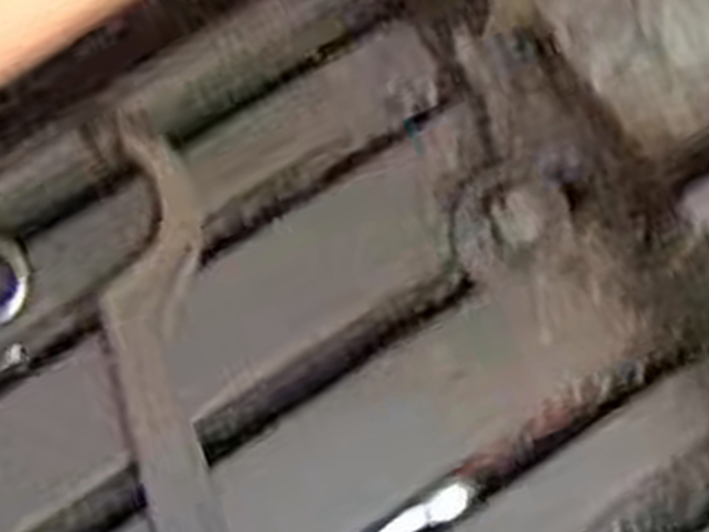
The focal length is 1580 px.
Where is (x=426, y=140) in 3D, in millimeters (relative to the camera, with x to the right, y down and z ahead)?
(26, -46, 585)

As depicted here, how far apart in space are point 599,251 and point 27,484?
217 millimetres

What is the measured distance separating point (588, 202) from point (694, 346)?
0.206 ft

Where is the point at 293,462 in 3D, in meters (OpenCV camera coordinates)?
(-0.021, 0.068, 0.546)

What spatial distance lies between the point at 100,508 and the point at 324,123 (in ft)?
0.538

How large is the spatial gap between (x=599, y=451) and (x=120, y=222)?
0.186 m

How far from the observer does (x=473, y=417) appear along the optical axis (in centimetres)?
55.2

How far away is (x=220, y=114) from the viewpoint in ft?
1.936

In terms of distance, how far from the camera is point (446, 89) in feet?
1.935

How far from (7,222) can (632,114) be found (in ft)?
0.729

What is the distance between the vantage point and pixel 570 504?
1.773 ft

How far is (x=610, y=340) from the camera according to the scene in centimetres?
55.8

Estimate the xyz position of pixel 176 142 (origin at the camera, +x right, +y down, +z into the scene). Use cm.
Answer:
(-6.6, -4.5, 58.3)

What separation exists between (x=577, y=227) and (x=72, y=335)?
0.183m

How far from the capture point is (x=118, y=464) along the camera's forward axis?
542mm

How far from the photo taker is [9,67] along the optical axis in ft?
1.523

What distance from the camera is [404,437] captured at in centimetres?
55.0

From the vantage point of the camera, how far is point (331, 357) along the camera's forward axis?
560 millimetres
